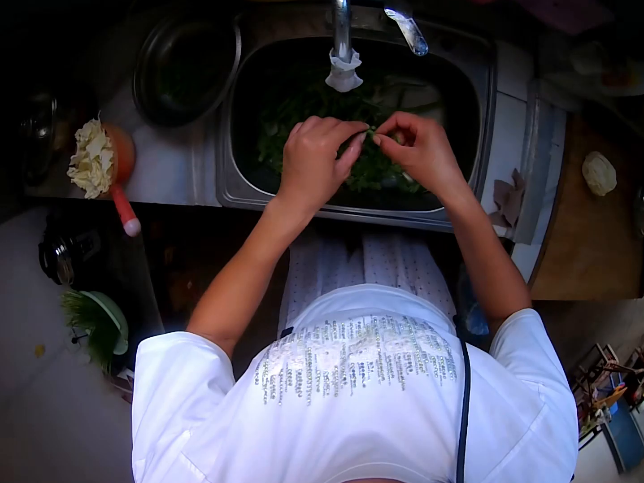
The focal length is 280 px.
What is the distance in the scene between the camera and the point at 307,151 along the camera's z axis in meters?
0.280

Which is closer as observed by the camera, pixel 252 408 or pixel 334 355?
pixel 252 408

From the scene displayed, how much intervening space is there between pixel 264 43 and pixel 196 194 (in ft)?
1.121

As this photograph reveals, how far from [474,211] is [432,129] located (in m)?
0.103

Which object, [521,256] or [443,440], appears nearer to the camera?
[443,440]

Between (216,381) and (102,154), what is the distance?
494mm

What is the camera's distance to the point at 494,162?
1.482ft

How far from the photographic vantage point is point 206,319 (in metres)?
0.322

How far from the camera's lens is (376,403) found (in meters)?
0.205

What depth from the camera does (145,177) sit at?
53.8 cm

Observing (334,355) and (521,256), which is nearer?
(334,355)

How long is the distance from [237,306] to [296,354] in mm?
110

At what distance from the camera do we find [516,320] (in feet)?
0.913

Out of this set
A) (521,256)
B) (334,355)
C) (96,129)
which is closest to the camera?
(334,355)

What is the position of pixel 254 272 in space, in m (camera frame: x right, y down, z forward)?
(-0.081, 0.038, 0.325)

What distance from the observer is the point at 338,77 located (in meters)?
0.242

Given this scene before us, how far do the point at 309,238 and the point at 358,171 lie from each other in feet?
0.760

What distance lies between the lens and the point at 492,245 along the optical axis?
284 mm

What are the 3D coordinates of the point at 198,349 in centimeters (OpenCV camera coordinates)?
(-13.8, 12.2, 27.1)

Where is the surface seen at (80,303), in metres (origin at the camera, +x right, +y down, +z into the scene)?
(-0.994, 0.266, 0.793)

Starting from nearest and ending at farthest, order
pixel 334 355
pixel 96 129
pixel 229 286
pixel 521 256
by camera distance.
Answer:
1. pixel 334 355
2. pixel 229 286
3. pixel 96 129
4. pixel 521 256

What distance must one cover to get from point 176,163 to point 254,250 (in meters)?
0.360

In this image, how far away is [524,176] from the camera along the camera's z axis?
453mm
